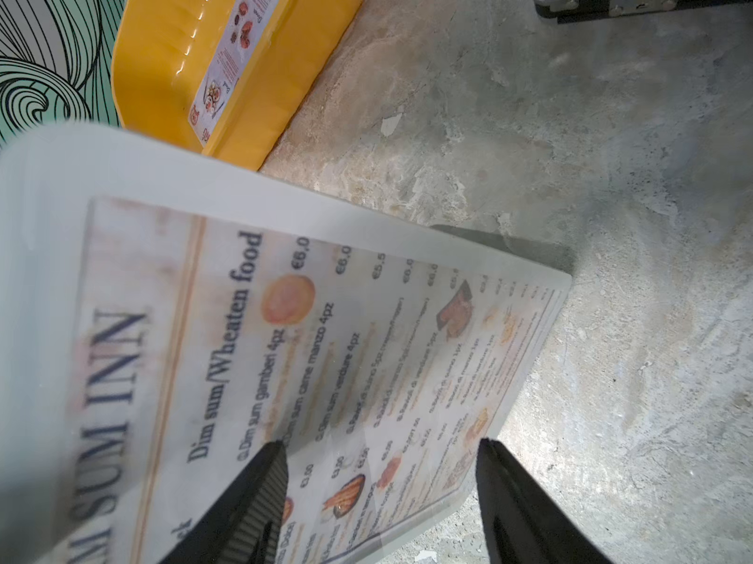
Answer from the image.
Q: Is the white DIM SUM INN menu seen at (217,312) located on the left relative to the gripper in this image?
1. No
2. Yes
A: 2
Q: What's the camera depth reading for the white DIM SUM INN menu seen at (217,312)?
1. 0.015m
2. 0.079m
3. 0.026m
4. 0.045m
A: 2
